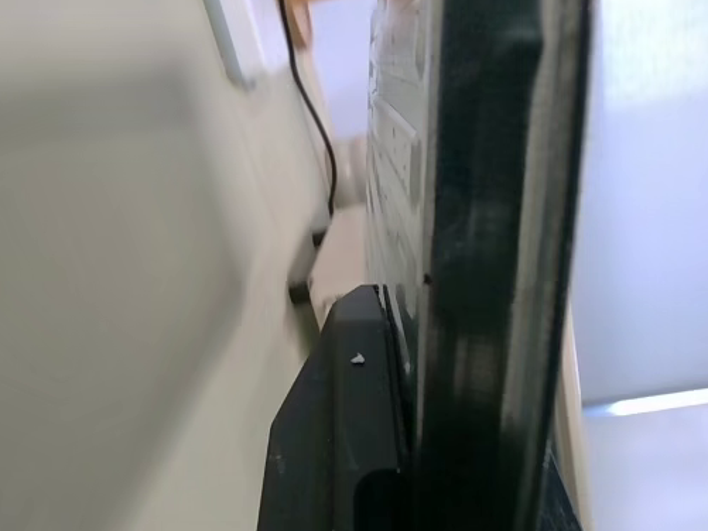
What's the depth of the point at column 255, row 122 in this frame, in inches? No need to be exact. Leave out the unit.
16
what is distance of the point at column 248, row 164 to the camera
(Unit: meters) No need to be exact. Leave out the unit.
0.37
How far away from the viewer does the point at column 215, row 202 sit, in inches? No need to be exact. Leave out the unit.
12
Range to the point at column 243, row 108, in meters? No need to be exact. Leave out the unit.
0.39
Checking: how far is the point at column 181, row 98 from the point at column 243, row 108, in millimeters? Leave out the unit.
117
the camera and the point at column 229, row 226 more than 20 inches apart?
Nope
